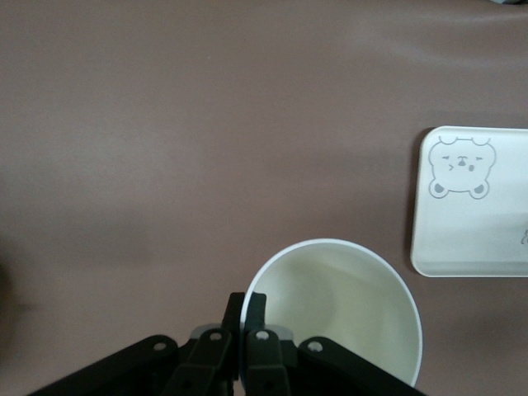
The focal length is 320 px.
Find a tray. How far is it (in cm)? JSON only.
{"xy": [474, 239], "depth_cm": 47.9}
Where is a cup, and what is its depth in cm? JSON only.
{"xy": [346, 309], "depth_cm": 19.4}
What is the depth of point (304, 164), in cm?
45.1
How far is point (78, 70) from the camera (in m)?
0.42
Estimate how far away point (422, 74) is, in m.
0.44
